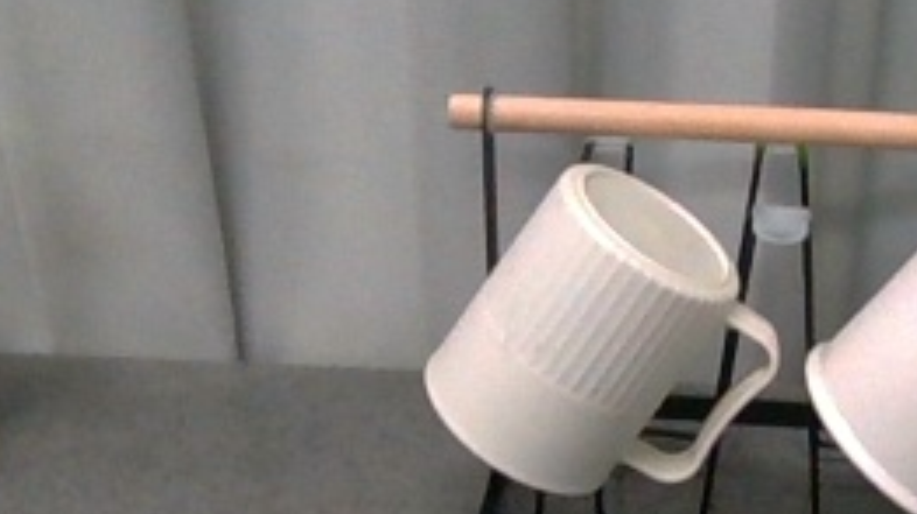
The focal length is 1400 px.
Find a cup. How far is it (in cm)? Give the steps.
Pixel: (610, 291)
Opposite edges: (515, 480), (702, 227)
Size in the image = sqrt((702 - 515)^2 + (480 - 227)^2) = 315 px
Physical size ≈ 11.4 cm
Distance from the camera = focal length * physical size / size in the image = 1400 * 11.4 / 315 = 50.7 cm
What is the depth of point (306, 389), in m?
0.691
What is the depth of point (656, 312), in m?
0.470
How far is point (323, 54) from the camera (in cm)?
63.2
